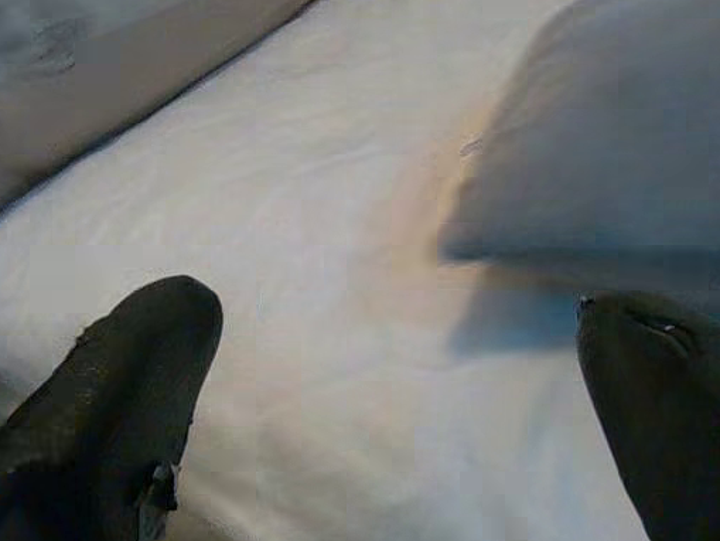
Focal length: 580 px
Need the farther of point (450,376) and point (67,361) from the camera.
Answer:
point (450,376)
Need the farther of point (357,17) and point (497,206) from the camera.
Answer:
point (357,17)
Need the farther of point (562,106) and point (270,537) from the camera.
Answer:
point (270,537)
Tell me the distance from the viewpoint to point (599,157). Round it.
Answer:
0.25m
